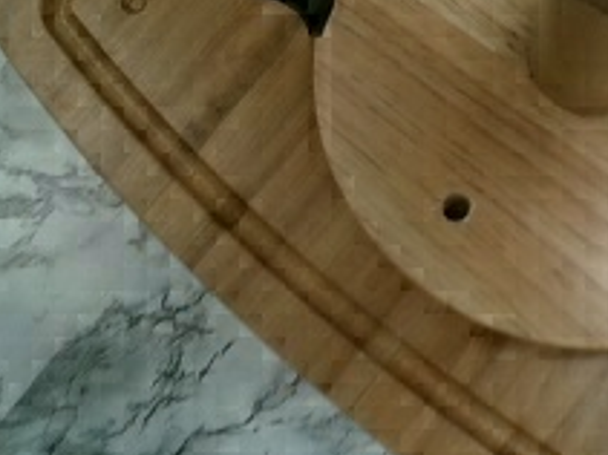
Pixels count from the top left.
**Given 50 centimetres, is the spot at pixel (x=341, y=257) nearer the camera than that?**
yes

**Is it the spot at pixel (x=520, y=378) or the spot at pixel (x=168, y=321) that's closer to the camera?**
Going with the spot at pixel (x=520, y=378).

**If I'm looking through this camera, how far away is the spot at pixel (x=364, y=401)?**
24.0 centimetres, roughly.

